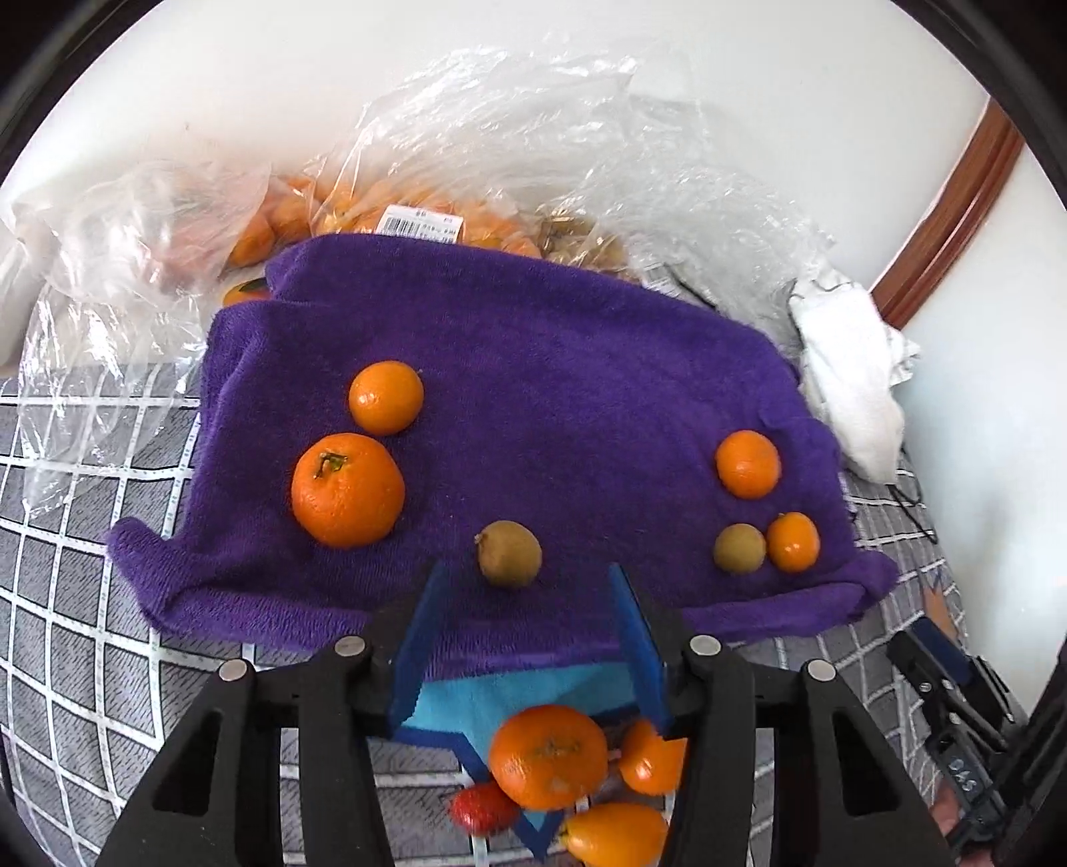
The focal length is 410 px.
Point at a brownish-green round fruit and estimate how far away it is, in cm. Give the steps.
Position in the image: (510, 553)
Opposite edges: (476, 553), (542, 553)
Size in the image = 542 − 476 = 66 px
Real size ≈ 2.5 cm
Distance from the camera = focal length × real size / size in the image = 410 × 2.5 / 66 = 15.5 cm
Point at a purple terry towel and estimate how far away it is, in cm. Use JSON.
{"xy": [534, 374], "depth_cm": 22.1}
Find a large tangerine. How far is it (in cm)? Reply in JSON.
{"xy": [347, 490], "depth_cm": 12.6}
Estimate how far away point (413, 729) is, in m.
0.12
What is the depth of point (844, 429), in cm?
26.4
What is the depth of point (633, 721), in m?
0.14
